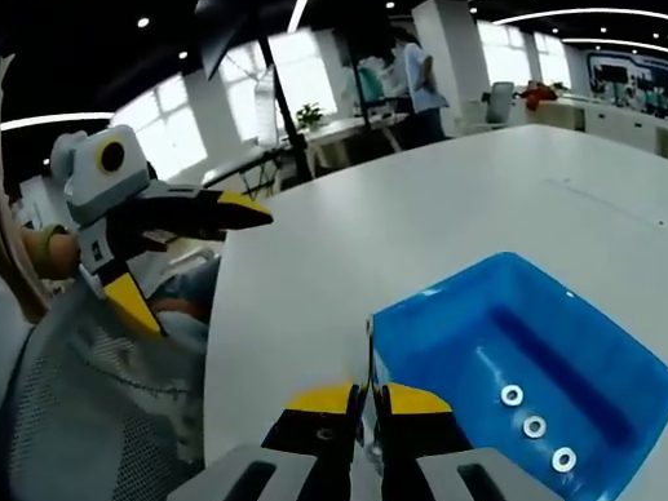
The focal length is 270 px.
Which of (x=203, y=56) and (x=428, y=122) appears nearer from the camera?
(x=203, y=56)

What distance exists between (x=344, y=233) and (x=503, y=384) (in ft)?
0.973

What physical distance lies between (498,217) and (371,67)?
1729mm

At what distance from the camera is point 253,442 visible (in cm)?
15.7

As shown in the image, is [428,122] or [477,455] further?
[428,122]

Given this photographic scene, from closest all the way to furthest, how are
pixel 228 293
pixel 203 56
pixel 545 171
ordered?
pixel 228 293 → pixel 545 171 → pixel 203 56

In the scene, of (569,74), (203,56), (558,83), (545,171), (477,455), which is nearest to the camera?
(477,455)

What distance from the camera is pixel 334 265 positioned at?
32.9 cm

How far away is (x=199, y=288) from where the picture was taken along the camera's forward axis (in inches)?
33.85

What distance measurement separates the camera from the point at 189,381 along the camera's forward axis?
0.223 m

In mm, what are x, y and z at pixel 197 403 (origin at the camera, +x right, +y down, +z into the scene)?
(-136, 144, 209)

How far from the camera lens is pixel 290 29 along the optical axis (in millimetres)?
3070

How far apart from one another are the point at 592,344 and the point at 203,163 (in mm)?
4497

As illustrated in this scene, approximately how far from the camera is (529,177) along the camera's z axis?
385 mm

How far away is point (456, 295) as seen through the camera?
0.171 m

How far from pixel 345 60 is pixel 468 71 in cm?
237.0

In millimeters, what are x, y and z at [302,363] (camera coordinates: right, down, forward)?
(-27, 93, 213)

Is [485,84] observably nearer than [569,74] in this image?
Yes

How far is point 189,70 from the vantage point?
3.085m

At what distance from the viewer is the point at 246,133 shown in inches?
147.28

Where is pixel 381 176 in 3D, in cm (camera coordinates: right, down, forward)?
(10.3, -16.4, 58.0)

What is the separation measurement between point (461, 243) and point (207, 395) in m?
0.309

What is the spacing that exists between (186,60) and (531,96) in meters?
4.571
